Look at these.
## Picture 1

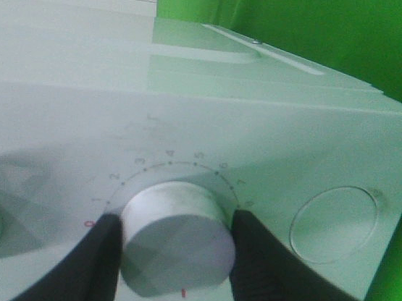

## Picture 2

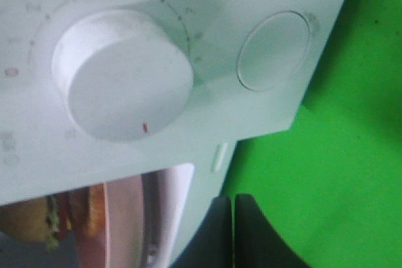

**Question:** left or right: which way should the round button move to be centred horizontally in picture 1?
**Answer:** left

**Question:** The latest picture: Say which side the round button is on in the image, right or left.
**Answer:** left

